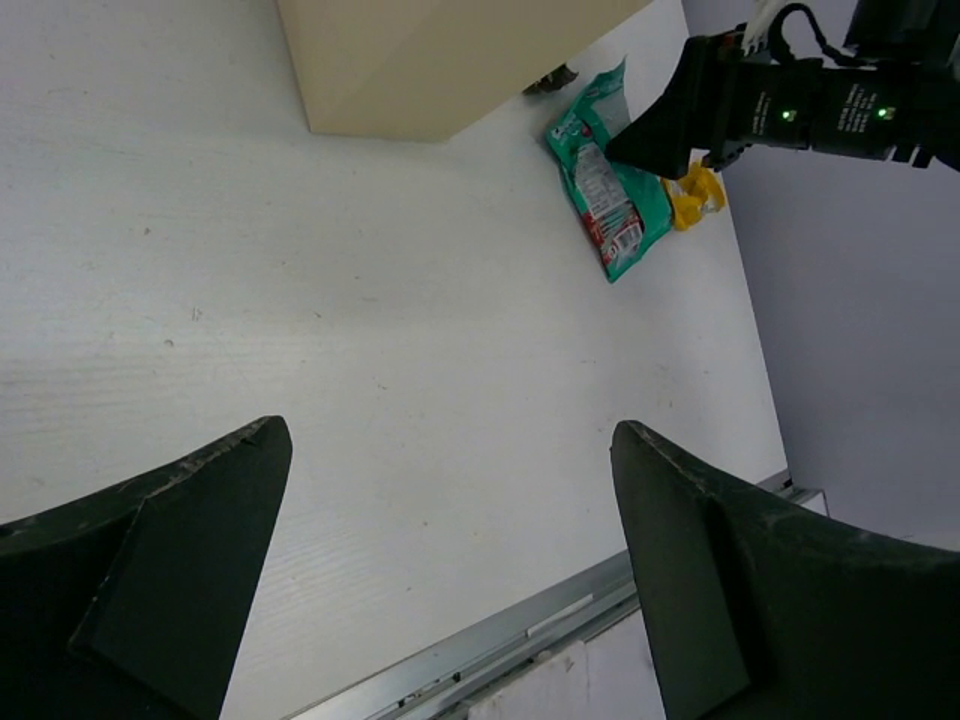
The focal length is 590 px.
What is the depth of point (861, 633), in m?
0.055
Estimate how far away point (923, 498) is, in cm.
66.5
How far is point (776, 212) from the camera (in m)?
0.737
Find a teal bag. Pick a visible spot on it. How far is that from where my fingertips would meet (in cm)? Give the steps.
Where the fingertips would meet: at (447, 432), depth ≈ 14.9 cm
Teal bag: at (621, 201), depth ≈ 52.2 cm
Ahead = object depth - fingertip depth = 52.2 - 14.9 = 37.3 cm
Right of the fingertips ≈ 14.1 cm
Down from the fingertips ≈ -16.2 cm
Total distance = √(ahead² + right² + down²) = √(37.3² + 14.1² + (-16.2)²) = 43.0 cm
